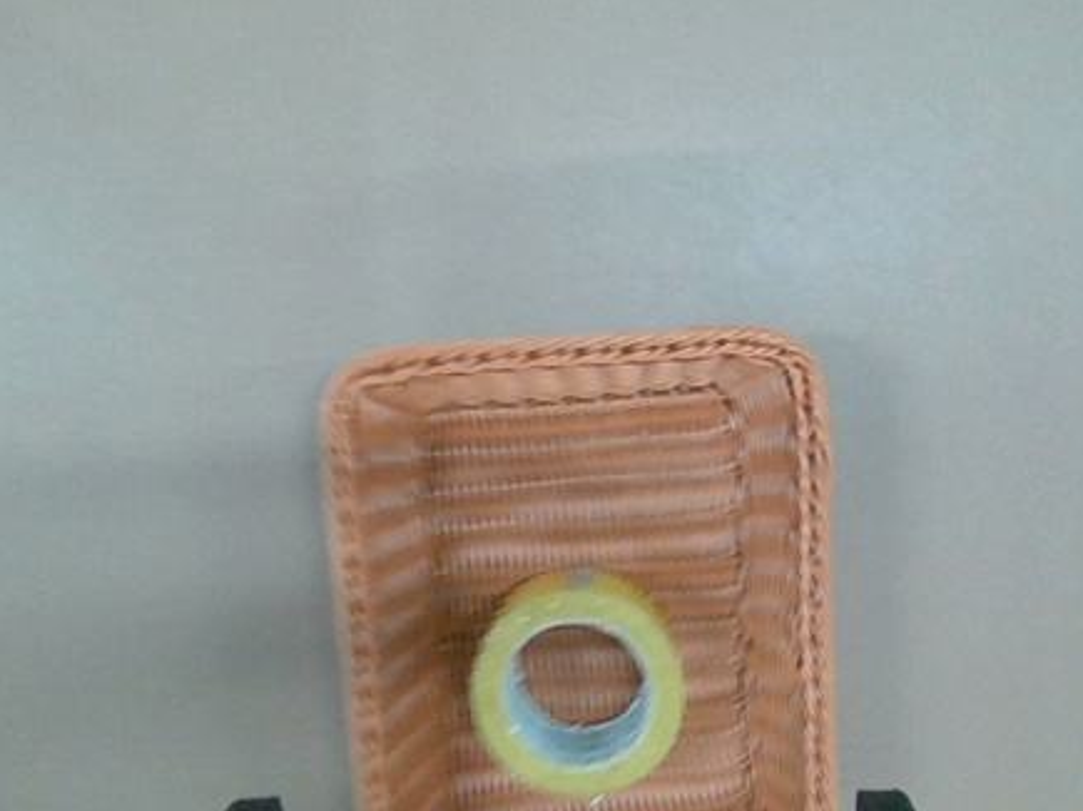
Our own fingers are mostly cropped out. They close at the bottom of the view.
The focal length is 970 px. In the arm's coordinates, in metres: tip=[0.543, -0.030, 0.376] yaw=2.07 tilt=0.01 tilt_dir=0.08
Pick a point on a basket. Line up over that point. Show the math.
Basket: at (661, 461)
Going straight down, the gripper lands at: (613, 484)
Error right in the image ≈ 0.026 m
Error up in the image ≈ 0.013 m
Image right, in the arm's axes = (cos(yaw), sin(yaw)) = (cos(2.07), sin(2.07)) = (-0.479, 0.878)
Image up, in the arm's axes = (-sin(yaw), cos(yaw)) = (-0.878, -0.479)
Move = error right * image right + error up * image up = 0.026 * (-0.479, 0.878) + 0.013 * (-0.878, -0.479) = (-0.024, 0.017) m
New position = tip + move = (0.543, -0.030) + (-0.024, 0.017) = (0.519, -0.013) m
Length of the move = sqrt((-0.024)^2 + 0.017^2) = 0.029 m
Lined up before moving (within 0.02 m)? 0.029 >= 0.02, so no
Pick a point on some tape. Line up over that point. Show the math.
Tape: at (566, 760)
Going straight down, the gripper lands at: (613, 484)
Error right in the image ≈ -0.027 m
Error up in the image ≈ -0.145 m
Image right, in the arm's axes = (cos(yaw), sin(yaw)) = (cos(2.07), sin(2.07)) = (-0.479, 0.878)
Image up, in the arm's axes = (-sin(yaw), cos(yaw)) = (-0.878, -0.479)
Move = error right * image right + error up * image up = -0.027 * (-0.479, 0.878) + (-0.145) * (-0.878, -0.479) = (0.140, 0.046) m
New position = tip + move = (0.543, -0.030) + (0.140, 0.046) = (0.683, 0.016) m
Length of the move = sqrt(0.140^2 + 0.046^2) = 0.147 m
Lined up before moving (within 0.02 m)? 0.147 >= 0.02, so no
